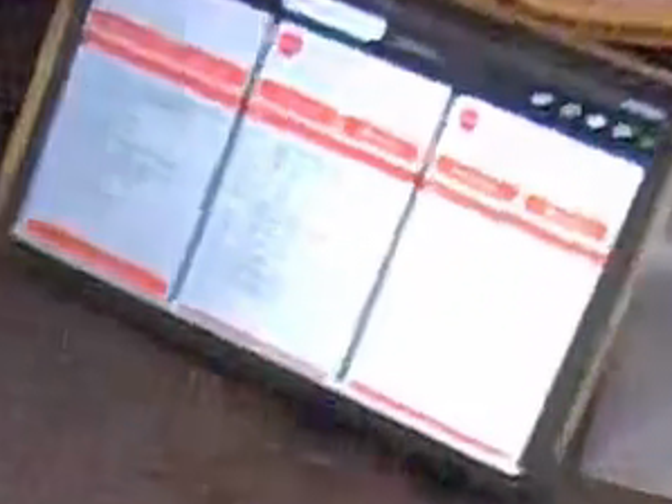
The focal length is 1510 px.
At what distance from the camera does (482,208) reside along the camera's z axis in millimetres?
565

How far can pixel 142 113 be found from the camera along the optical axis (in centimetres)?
60.2

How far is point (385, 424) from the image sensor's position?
1.913 feet

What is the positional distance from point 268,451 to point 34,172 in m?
0.150

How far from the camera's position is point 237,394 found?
0.604 m

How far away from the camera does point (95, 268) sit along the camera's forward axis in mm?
616

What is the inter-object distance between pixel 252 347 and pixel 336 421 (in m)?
0.045

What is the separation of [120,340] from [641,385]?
21.7cm

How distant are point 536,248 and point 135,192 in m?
0.163

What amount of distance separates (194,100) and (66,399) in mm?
131

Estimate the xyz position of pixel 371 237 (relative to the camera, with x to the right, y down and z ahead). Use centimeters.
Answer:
(1.4, -0.6, 58.0)

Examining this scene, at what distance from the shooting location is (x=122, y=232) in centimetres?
61.1

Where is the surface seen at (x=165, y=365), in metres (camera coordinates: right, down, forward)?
(-0.069, 0.046, 0.612)

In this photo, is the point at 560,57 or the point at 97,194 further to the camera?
the point at 97,194

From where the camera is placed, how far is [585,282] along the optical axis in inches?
21.67

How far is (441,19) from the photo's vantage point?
1.864 feet

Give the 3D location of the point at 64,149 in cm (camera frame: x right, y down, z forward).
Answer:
(-11.0, -4.1, 61.6)

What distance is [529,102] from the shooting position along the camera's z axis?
55.7cm

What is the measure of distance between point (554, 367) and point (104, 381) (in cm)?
18.4
